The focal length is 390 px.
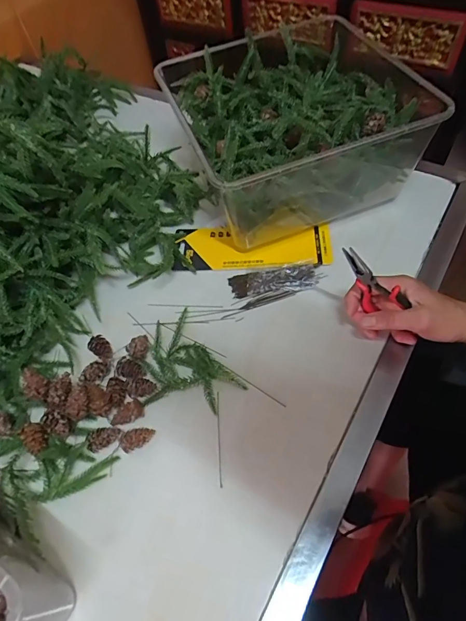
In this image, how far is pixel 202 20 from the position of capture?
104.9 cm

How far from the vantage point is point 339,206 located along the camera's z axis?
536 mm

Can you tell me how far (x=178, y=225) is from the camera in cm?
58.5

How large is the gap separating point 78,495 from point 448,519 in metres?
0.357

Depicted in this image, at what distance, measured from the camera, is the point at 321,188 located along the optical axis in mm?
488

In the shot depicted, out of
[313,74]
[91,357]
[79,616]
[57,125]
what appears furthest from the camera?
[57,125]

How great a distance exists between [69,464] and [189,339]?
0.617ft

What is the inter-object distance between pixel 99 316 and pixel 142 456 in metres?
0.194

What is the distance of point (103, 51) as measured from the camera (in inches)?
43.74

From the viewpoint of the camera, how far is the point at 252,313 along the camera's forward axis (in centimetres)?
49.6

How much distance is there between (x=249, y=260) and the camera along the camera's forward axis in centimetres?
54.1

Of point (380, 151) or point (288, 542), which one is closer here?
point (288, 542)

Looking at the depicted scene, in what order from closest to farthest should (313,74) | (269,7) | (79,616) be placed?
(79,616), (313,74), (269,7)

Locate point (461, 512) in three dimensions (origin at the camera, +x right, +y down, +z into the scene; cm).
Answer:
(20.9, 18.5, 35.6)

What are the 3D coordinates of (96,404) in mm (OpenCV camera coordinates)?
(-147, 101, 419)

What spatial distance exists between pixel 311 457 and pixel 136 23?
1.261 m

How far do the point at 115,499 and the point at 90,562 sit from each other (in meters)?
0.056

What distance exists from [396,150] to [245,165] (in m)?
0.217

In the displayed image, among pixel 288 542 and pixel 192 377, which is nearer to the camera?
pixel 288 542

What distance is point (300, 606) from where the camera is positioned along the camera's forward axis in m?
0.340

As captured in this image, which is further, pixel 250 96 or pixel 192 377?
pixel 250 96

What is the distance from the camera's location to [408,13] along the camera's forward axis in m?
0.783

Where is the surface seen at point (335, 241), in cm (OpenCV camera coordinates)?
(14.5, -9.7, 55.0)
